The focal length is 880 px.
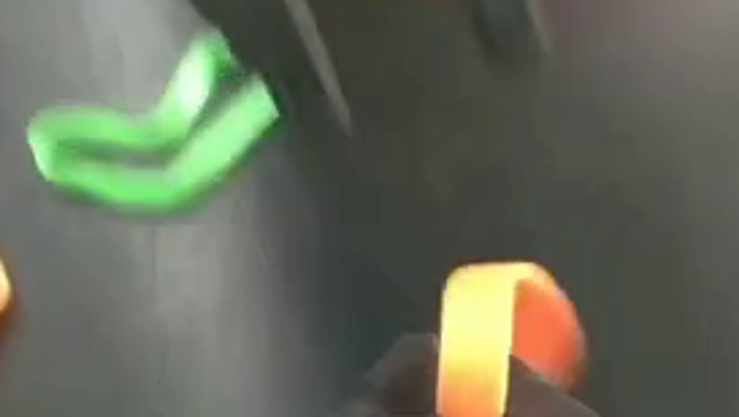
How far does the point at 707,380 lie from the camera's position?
0.18 metres

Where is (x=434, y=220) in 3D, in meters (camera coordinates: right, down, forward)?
(0.016, 0.003, 0.213)

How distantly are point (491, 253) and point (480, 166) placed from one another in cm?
2.6

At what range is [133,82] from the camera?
9.78 inches

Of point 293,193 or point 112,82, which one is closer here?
point 293,193

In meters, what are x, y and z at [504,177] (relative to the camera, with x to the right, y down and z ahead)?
(0.034, -0.008, 0.219)

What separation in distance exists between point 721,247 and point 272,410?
109 millimetres

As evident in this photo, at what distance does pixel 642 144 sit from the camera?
221 millimetres

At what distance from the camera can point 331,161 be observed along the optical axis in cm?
22.6

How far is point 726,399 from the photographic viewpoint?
7.12 inches

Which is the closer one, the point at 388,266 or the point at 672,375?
the point at 672,375

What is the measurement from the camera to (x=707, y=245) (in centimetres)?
20.2

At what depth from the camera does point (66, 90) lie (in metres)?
0.25

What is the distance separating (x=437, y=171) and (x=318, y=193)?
0.03 m

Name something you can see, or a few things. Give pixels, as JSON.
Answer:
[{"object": "orange rubber band", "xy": [485, 334]}]

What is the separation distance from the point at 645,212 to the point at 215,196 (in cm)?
10.6

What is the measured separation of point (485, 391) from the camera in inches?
3.43

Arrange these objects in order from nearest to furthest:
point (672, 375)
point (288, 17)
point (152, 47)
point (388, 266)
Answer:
1. point (288, 17)
2. point (672, 375)
3. point (388, 266)
4. point (152, 47)
